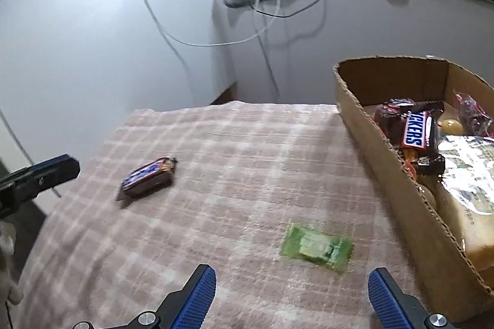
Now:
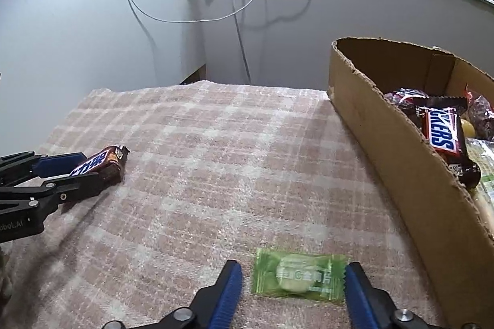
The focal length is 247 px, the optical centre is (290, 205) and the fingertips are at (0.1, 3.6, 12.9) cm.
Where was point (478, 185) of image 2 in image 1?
[445, 172]
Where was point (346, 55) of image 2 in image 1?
[342, 77]
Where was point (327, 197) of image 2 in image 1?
[330, 190]
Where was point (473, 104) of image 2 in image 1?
[461, 104]
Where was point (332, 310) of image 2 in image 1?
[329, 271]
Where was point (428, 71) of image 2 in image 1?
[425, 79]
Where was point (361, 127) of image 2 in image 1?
[358, 135]
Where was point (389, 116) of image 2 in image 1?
[369, 128]
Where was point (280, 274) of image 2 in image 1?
[302, 243]
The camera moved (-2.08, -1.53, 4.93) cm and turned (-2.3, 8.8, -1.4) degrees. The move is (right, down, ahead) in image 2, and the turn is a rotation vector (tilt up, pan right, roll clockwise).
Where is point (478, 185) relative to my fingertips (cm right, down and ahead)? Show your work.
Same point in image 1: (445, 172)
Lens distortion: too large to triangulate
Depth: about 11.0 cm
Right of the camera: about 10.7 cm
Down from the camera: about -1.2 cm
Offset = (right, down, depth) - fingertips = (10.7, -1.2, 11.0) - (0.1, 3.6, 12.9) = (10.6, -4.8, -1.9) cm
Between the fingers? no
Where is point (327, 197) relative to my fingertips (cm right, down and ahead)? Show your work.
Same point in image 1: (330, 190)
Lens distortion: small
Corrected for the turn = (330, 190) rotated by (2.3, -8.8, 1.4) degrees = (292, 181)
Disparity in x = 292 - 327 = -35 px
Pixels from centre = 292 - 290 = 2 px
Depth = (focal length * move right - pixels from centre * move ahead) / disparity = (247 * (-2.08) - 2 * 4.93) / (-35) = (-513.76 - 9.86) / (-35) = -523.62 / (-35) = 15.0 cm
Right of the camera = (x - centre x) * depth / focal length = (327 - 290) * 15.0 / 247 = 2.2 cm
Down from the camera = (y - centre y) * depth / focal length = (197 - 205) * 15.0 / 247 = -0.5 cm
Offset = (right, down, depth) - fingertips = (2.2, -0.5, 15.0) - (0.1, 3.6, 12.9) = (2.1, -4.1, 2.1) cm
Between the fingers? no
